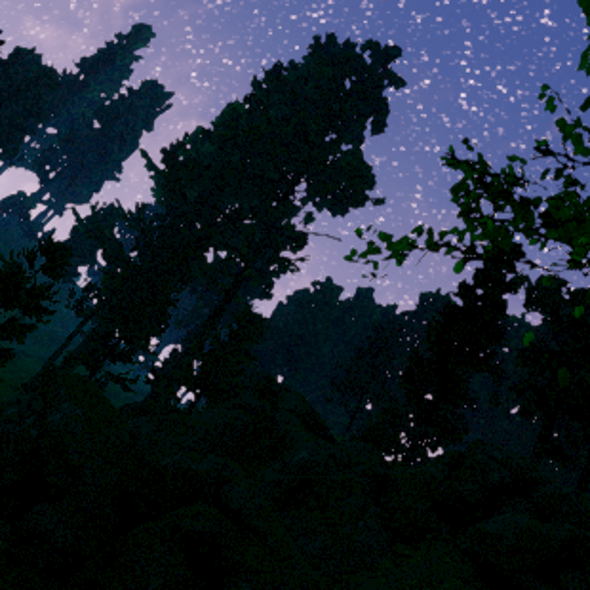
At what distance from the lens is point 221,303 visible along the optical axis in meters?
68.2

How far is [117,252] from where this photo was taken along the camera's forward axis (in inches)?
2698

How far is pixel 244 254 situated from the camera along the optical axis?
61812 mm

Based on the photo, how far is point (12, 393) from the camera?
62854 mm

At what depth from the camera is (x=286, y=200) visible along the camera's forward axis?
238 ft

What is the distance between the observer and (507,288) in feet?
127

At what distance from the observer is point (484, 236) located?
196 inches

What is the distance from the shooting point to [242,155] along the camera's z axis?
69280mm

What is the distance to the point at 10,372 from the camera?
69.7 m
